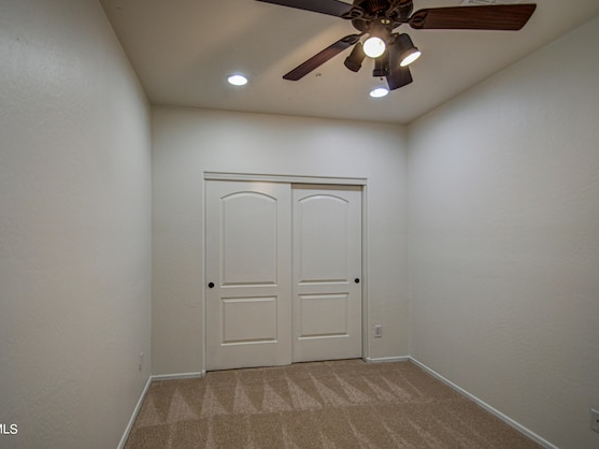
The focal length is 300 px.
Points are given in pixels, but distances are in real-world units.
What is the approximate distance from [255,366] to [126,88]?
2739 millimetres

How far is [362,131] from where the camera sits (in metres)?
3.40

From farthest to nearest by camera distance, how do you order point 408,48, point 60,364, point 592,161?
point 592,161
point 408,48
point 60,364

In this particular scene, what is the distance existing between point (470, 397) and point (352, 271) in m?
1.50

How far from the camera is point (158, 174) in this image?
9.41 feet

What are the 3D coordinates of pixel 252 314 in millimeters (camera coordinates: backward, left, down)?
(-3143, 500, 935)

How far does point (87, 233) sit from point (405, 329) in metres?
3.22

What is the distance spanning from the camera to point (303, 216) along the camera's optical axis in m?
3.33

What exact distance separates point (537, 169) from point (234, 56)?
2198mm

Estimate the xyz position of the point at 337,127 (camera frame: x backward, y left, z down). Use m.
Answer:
(-3.33, -0.40, -1.06)

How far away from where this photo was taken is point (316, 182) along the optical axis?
3323 millimetres

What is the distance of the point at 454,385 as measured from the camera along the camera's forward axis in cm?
278

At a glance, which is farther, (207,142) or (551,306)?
(207,142)

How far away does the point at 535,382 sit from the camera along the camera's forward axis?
2111 millimetres

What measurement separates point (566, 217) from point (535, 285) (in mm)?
491

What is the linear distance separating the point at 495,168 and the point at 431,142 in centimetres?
84

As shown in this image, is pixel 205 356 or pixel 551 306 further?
pixel 205 356

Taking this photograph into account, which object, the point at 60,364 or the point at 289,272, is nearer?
the point at 60,364

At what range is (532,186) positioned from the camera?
214 cm

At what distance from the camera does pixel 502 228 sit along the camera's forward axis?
2.36 metres

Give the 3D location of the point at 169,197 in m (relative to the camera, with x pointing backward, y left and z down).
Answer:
(-2.89, 1.27, -0.27)

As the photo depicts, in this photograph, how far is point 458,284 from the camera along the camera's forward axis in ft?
9.11

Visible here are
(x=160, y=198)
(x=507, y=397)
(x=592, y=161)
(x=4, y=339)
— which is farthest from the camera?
(x=160, y=198)
